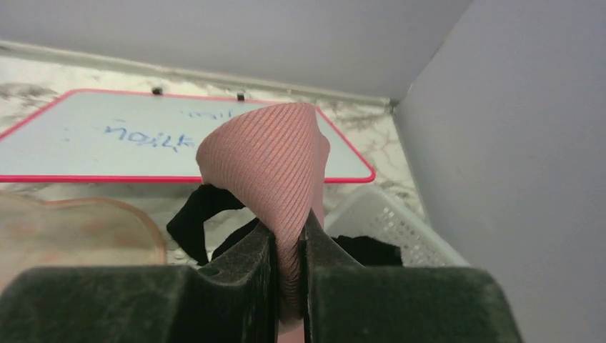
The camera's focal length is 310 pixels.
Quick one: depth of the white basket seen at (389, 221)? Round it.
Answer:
19 in
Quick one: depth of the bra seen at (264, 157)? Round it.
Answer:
4 in
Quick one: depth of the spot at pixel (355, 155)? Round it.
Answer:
17 in
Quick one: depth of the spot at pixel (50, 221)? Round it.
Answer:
16 in
